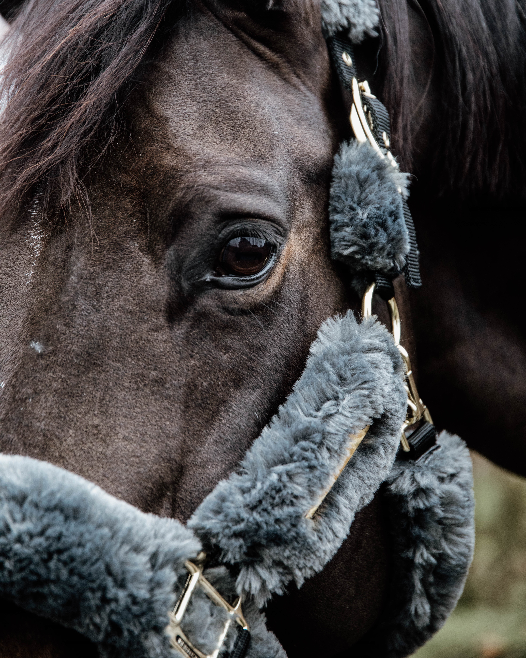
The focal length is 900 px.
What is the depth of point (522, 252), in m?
0.743
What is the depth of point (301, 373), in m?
0.586
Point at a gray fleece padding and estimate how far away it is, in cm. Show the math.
Location: (311, 461)
Edges: (237, 589), (386, 329)
Size in the image = √((386 − 237)² + (589 − 329)²) = 300 px
Physical size ≈ 18.5 cm
Depth = focal length × physical size / size in the image = 900 × 18.5 / 300 = 55.5 cm
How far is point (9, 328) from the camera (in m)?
0.545
